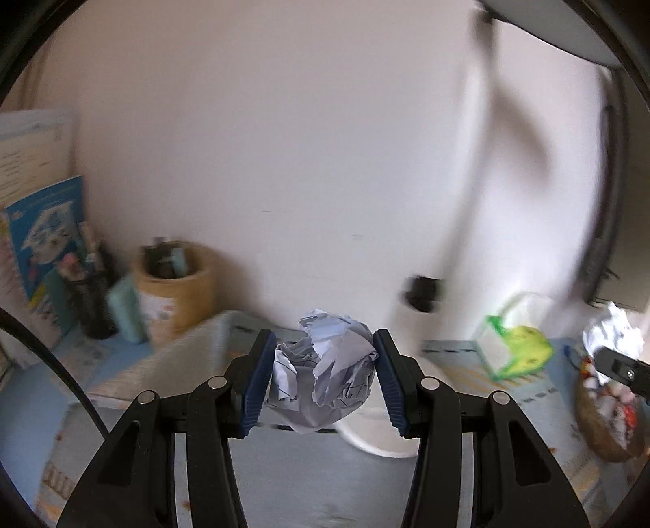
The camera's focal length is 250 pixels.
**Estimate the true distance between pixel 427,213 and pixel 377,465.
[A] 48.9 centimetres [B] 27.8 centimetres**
[B] 27.8 centimetres

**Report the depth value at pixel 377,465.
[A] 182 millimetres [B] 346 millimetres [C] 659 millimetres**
[A] 182 millimetres

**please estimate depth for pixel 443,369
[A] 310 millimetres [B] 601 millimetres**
[A] 310 millimetres

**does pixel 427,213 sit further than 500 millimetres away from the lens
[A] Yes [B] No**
[B] No

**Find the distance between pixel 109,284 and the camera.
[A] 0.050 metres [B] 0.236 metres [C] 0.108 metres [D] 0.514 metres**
[B] 0.236 metres

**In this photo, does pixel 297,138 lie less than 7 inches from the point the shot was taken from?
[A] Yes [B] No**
[B] No

